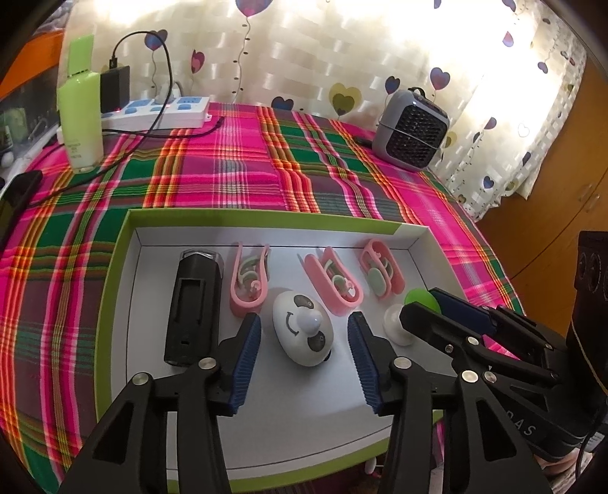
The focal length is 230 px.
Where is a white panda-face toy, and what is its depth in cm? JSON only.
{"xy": [303, 325], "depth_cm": 11.8}
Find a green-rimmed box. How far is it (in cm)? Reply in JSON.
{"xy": [303, 424], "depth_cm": 10.6}
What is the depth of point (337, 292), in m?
0.144
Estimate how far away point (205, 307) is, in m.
0.110
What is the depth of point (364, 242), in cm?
19.1
